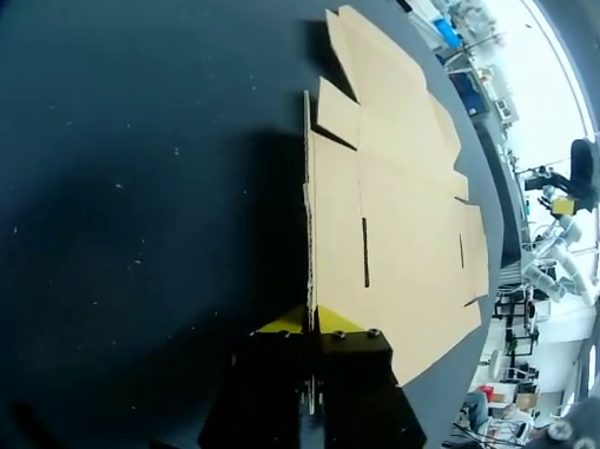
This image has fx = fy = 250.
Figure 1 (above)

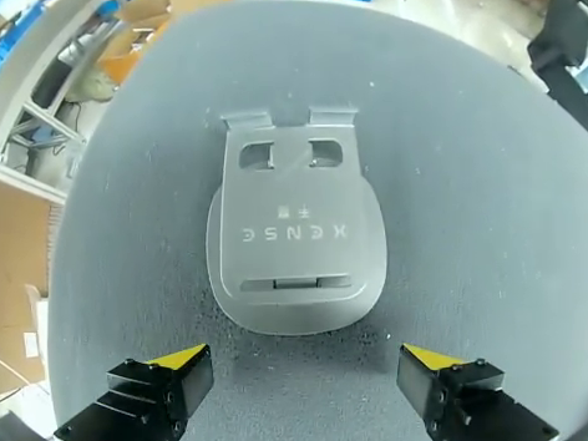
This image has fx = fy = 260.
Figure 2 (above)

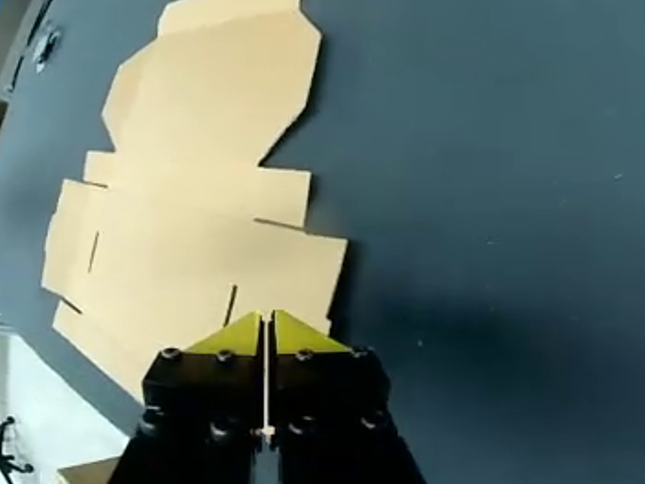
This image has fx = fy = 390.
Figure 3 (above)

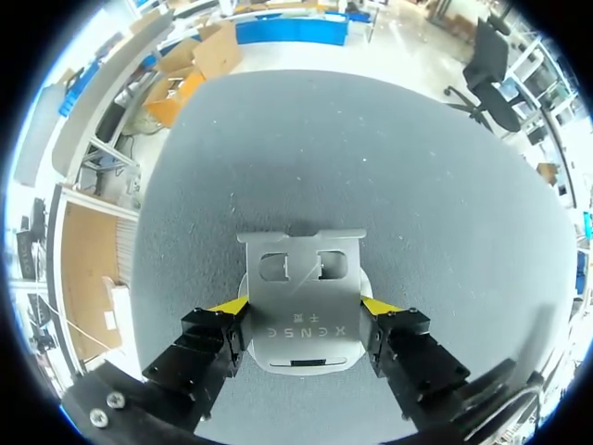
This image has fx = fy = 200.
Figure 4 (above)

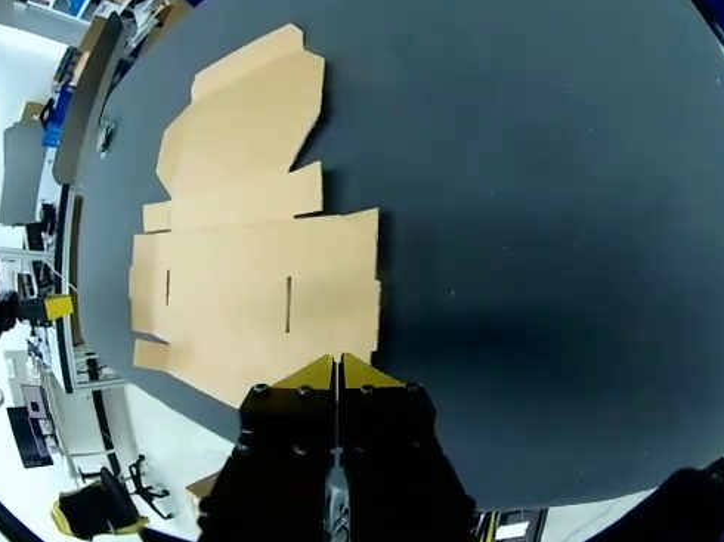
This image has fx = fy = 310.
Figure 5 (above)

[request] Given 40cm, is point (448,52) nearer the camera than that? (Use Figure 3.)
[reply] Yep
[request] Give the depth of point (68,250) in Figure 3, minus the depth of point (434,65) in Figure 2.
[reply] 22.0cm
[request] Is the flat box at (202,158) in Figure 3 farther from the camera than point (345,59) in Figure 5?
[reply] Yep
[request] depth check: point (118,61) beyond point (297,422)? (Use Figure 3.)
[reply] Yep
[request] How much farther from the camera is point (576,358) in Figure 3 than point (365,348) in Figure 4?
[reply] 8.8cm
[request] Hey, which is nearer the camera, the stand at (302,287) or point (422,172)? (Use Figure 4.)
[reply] The stand at (302,287)
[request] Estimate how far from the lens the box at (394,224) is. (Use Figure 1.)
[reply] 17.4cm
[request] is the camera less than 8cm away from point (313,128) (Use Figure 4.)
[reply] Nope
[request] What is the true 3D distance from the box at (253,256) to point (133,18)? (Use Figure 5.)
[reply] 390.1cm
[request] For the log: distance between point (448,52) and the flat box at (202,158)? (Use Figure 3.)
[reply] 20.6cm
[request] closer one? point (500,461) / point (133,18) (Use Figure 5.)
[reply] Point (500,461)
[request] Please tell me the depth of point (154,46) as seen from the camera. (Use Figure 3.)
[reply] 35.6cm
